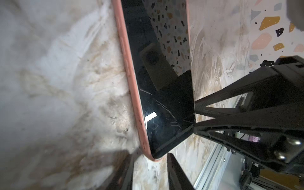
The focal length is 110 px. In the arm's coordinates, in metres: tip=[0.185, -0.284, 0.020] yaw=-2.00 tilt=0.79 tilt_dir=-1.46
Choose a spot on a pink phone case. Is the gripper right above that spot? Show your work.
Pink phone case: pixel (130, 79)
Going straight down, the gripper lands at: (144, 158)
Offset right in the picture ≈ -0.013 m
Offset up in the picture ≈ 0.067 m
Picture right, in the arm's axes = (cos(yaw), sin(yaw)) = (cos(-2.00), sin(-2.00)) = (-0.416, -0.909)
Picture up, in the arm's axes = (-sin(yaw), cos(yaw)) = (0.909, -0.416)
Move = offset right · picture right + offset up · picture up = -0.013 · (-0.416, -0.909) + 0.067 · (0.909, -0.416) = (0.066, -0.016) m
Goal = tip + move = (0.185, -0.284) + (0.066, -0.016) = (0.251, -0.300) m
Distance to move = √(0.066² + (-0.016)²) = 0.068 m
Lined up (within 0.02 m)? 0.068 ≥ 0.02, so no
